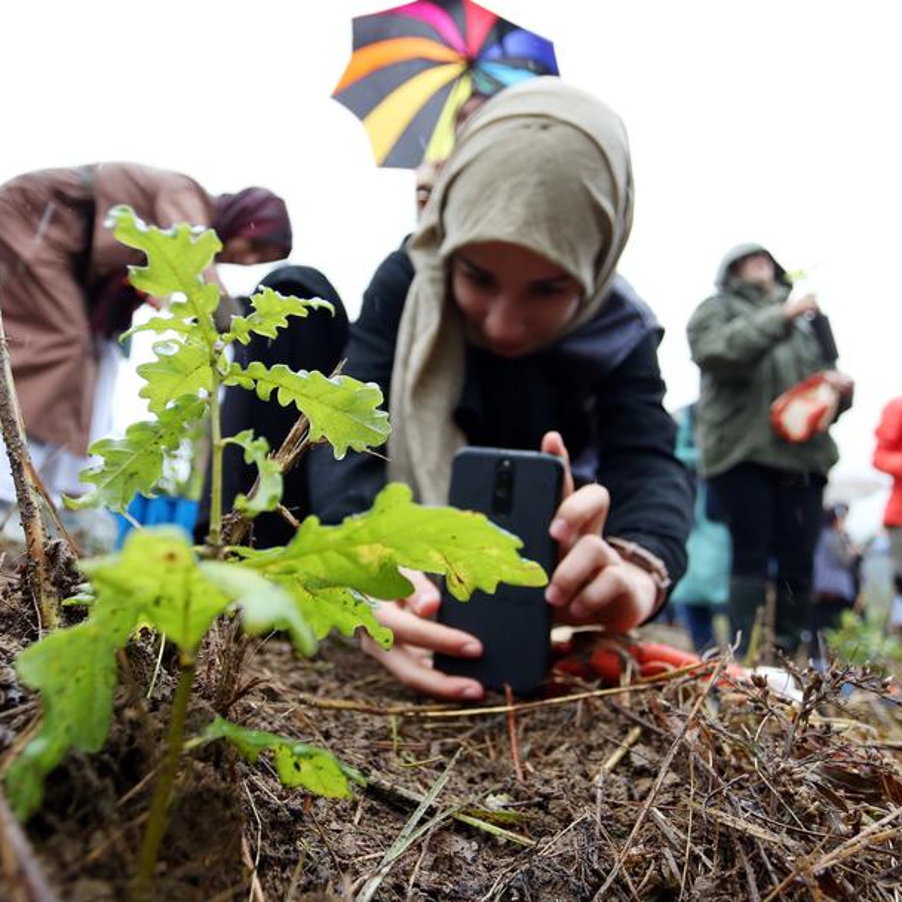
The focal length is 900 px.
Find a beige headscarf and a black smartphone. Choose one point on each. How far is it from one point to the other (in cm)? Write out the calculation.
Beige headscarf: at (521, 202), depth ≈ 76.8 cm
Black smartphone: at (509, 606), depth ≈ 57.7 cm
Offset across the image ≈ 31.2 cm
Depth offset = 76.8 − 57.7 = 19.1 cm
Distance = √(offset across the image² + depth offset²) = √(31.2² + 19.1²) = 36.6 cm
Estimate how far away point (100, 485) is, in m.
0.324
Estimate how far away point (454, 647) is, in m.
0.554
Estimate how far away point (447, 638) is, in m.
0.555
